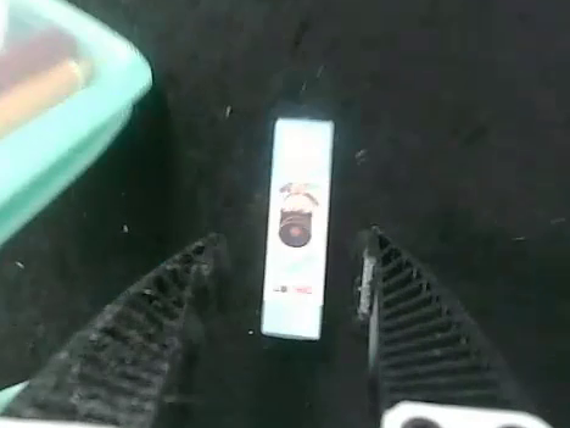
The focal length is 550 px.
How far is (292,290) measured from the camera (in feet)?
0.493

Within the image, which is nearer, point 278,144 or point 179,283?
point 179,283

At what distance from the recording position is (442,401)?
8.7cm

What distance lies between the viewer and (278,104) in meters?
0.169

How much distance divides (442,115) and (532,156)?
2.9 centimetres

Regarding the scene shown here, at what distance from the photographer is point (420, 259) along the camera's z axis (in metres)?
0.166

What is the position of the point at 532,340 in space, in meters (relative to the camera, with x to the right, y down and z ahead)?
(0.071, 0.036, 0.164)

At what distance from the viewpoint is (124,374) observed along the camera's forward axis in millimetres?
92

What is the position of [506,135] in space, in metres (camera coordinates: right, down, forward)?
(0.066, -0.023, 0.166)

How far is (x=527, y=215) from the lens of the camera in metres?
0.165

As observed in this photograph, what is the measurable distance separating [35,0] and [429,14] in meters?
0.122

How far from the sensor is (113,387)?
8.9cm

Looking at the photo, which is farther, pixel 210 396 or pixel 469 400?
pixel 210 396

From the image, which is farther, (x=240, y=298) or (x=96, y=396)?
(x=240, y=298)

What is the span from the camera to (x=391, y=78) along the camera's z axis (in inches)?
6.60

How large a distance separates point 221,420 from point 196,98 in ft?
0.317

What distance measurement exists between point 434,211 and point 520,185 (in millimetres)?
26

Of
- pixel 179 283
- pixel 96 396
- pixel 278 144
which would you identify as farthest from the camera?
pixel 278 144

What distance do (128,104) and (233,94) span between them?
3.2 cm

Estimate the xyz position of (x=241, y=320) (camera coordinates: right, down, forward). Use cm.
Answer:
(-1.3, 3.1, 16.7)

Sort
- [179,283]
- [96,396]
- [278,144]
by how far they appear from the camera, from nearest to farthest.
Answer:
1. [96,396]
2. [179,283]
3. [278,144]

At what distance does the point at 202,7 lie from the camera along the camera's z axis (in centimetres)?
17.2
